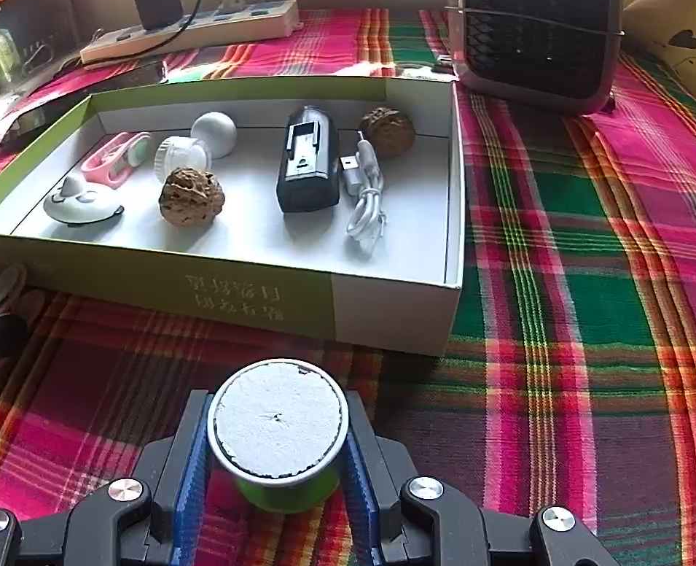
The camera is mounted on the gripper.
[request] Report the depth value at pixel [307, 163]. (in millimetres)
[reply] 195 millimetres.
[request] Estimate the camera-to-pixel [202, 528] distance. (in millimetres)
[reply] 113 millimetres.
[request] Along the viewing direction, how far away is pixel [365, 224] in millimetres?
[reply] 181 millimetres.
